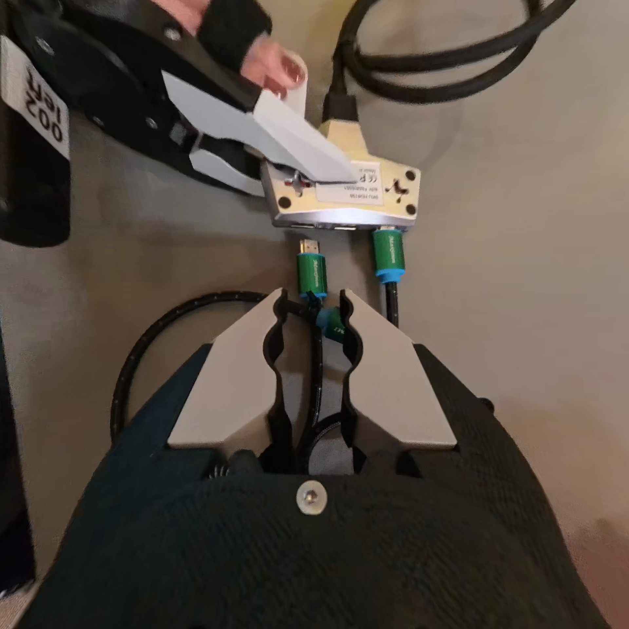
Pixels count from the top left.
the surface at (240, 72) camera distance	5 inches.
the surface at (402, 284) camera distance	7 inches.
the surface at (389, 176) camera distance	6 inches.
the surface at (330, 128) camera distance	6 inches.
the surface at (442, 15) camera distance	8 inches.
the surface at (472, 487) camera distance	2 inches.
